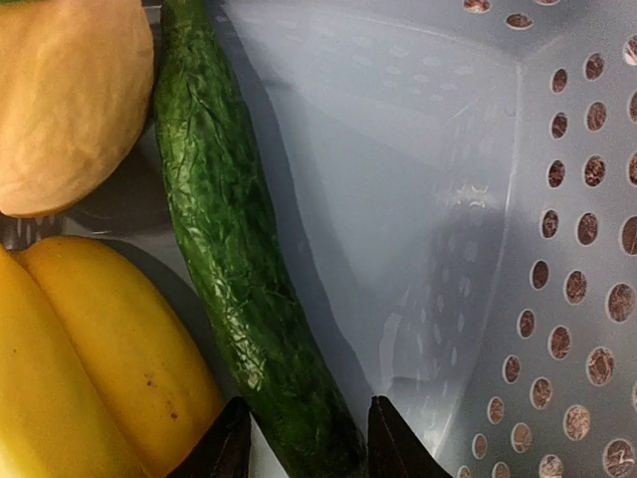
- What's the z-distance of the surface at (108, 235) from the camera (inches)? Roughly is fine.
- ~4 in
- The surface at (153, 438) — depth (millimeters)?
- ~64 mm
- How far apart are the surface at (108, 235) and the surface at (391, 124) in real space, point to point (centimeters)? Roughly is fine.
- ~10 cm
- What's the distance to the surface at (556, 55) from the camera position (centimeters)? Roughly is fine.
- ~7 cm
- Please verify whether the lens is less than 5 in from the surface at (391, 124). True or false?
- True
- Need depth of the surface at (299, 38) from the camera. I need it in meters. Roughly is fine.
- ~0.09 m
